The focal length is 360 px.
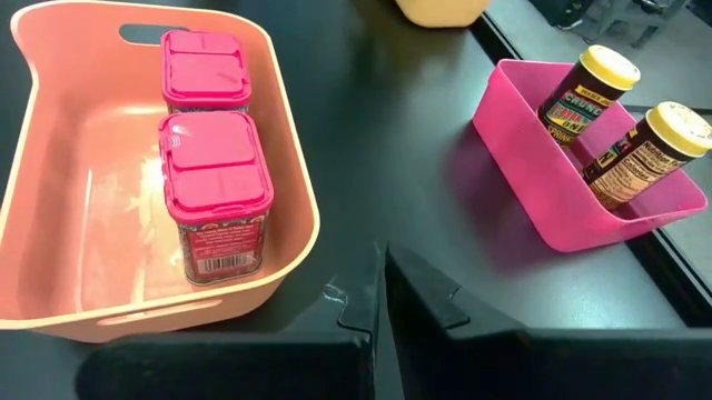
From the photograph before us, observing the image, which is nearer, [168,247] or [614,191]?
[168,247]

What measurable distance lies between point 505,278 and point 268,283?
0.202m

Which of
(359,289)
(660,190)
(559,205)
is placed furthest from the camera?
(660,190)

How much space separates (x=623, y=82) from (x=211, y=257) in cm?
34.0

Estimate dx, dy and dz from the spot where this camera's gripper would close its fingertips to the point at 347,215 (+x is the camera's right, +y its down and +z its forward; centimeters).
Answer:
(-1.5, -0.6, 16.9)

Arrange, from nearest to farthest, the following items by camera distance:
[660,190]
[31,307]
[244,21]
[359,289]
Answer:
[359,289], [31,307], [244,21], [660,190]

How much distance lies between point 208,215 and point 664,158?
326 mm

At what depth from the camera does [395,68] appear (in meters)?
0.410

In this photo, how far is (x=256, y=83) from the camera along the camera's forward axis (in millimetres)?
260

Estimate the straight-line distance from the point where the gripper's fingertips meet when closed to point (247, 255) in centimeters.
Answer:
12.0

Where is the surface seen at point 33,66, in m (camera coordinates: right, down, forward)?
(-0.188, -0.078, 0.210)

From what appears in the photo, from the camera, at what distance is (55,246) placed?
199mm

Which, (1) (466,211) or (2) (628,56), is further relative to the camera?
(2) (628,56)

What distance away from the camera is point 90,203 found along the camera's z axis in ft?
0.752

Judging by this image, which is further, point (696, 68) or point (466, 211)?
point (696, 68)

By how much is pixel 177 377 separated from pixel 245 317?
7.72 inches

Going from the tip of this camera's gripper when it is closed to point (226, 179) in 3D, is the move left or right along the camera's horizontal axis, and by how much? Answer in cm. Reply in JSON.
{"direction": "left", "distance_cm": 7.0}

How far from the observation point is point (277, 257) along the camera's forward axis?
0.752ft

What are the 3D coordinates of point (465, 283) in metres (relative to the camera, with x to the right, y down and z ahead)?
(0.084, 0.064, 0.270)

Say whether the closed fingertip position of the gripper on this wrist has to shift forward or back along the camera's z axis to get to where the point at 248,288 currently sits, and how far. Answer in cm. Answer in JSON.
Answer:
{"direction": "forward", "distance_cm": 4.2}

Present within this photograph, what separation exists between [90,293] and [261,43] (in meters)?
0.187

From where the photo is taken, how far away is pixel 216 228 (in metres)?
0.171

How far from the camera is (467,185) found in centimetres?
33.0

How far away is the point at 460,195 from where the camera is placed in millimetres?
321

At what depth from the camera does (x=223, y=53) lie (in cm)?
22.0

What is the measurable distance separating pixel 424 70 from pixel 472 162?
0.141m

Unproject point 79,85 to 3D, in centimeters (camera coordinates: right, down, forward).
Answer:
(-18.7, -7.8, 24.3)
